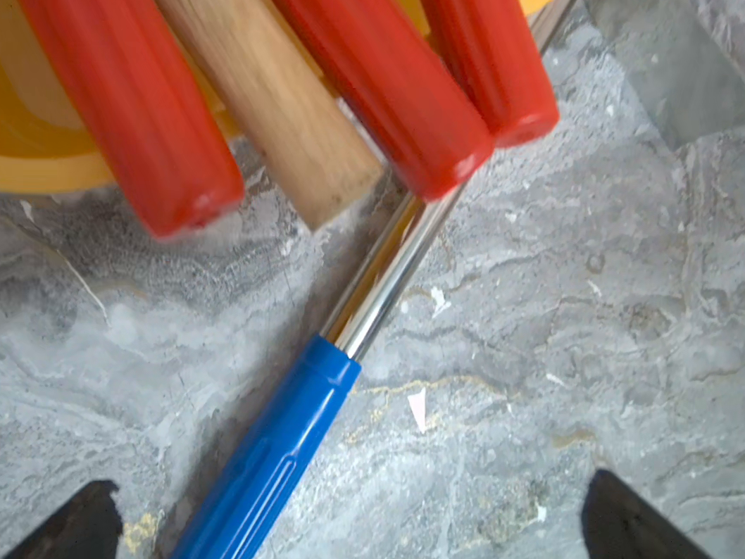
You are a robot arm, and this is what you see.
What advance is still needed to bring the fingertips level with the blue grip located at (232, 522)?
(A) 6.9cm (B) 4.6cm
B
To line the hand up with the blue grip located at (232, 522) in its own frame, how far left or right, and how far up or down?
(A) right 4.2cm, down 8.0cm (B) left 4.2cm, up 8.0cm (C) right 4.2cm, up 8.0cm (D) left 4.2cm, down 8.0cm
D
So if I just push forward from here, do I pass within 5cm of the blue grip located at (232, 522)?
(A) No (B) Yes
A
